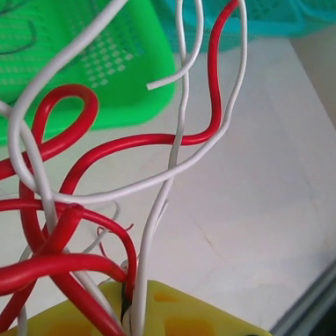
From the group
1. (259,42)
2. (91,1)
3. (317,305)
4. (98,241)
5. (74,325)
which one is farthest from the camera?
(259,42)

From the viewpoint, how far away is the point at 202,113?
17.76 inches

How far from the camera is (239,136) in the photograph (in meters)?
0.48

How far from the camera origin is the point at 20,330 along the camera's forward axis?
63 mm

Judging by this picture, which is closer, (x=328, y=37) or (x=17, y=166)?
(x=17, y=166)

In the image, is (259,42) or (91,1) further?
(259,42)

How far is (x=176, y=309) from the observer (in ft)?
0.24

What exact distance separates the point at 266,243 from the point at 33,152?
41.3 cm

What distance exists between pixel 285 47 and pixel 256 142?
0.888 ft

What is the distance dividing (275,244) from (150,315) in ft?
1.35

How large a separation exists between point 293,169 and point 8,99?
16.47 inches

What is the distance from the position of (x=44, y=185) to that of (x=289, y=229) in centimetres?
46.0

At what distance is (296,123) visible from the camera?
597mm

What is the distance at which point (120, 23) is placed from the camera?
302 millimetres

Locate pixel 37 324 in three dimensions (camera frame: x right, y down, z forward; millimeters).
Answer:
(-26, 31, 66)

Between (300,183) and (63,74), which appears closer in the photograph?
(63,74)

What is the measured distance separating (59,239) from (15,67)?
11.07 inches

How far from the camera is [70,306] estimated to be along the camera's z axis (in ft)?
0.24

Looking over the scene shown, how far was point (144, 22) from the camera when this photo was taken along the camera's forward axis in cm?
28.9

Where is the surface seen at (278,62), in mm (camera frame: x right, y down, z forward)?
(191, -184, 632)

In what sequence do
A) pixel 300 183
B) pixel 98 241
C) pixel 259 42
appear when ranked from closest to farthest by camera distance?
pixel 98 241 → pixel 300 183 → pixel 259 42

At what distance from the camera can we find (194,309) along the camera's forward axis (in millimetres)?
75

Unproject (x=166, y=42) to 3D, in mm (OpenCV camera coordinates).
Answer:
(-2, -104, 290)
